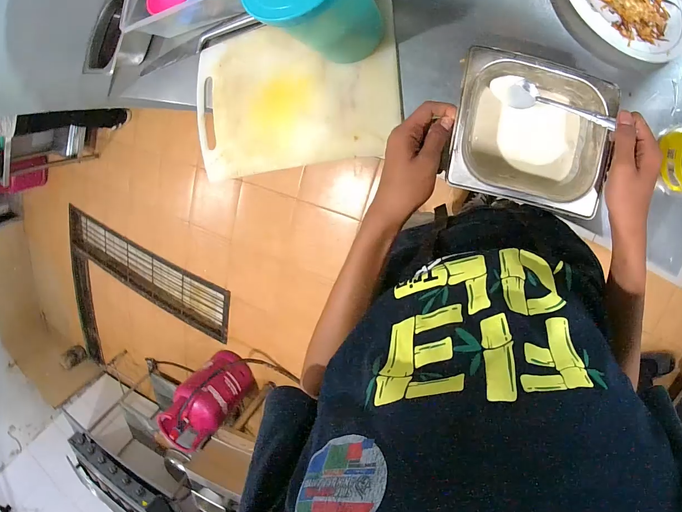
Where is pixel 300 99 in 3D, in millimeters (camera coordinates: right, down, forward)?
(-67, -228, 460)

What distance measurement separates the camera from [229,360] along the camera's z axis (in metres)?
1.671

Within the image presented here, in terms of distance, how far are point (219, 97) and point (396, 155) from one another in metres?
0.351

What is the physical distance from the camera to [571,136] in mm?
334

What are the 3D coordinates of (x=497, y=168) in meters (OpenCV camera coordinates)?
(0.195, -0.116, 0.393)

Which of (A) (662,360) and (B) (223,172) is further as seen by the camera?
(A) (662,360)

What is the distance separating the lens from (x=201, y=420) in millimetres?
1400

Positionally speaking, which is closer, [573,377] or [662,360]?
[573,377]

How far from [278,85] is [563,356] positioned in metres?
0.498

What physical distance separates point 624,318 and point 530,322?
145 millimetres

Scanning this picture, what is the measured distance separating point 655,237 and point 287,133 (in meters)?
0.573

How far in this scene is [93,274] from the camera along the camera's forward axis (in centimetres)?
196.2

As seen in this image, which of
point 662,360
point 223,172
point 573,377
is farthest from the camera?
point 662,360

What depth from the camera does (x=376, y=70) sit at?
415 millimetres

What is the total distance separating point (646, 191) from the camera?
0.227m

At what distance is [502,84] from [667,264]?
38.4cm

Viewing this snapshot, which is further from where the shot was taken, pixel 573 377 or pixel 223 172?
pixel 223 172

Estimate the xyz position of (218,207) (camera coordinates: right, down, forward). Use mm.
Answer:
(-600, -236, 1567)

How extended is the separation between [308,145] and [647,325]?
1.630 m

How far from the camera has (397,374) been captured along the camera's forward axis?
259mm

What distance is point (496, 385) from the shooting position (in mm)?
196

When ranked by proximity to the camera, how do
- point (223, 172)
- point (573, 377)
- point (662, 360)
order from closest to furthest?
point (573, 377), point (223, 172), point (662, 360)

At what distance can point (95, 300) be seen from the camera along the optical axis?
201.3 centimetres
